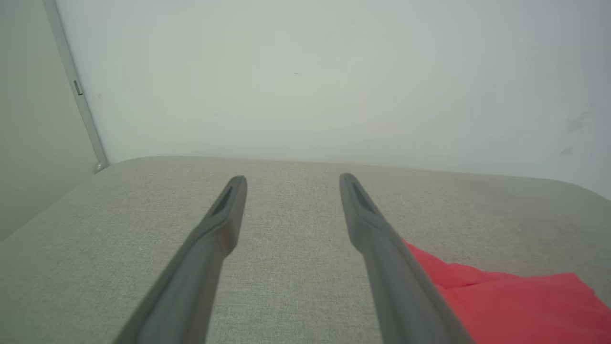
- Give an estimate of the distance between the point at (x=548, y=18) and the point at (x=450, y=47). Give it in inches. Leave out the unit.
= 9.9
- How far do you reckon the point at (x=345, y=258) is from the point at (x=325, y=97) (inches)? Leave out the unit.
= 17.2
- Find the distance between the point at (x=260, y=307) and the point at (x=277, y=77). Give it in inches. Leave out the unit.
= 20.0
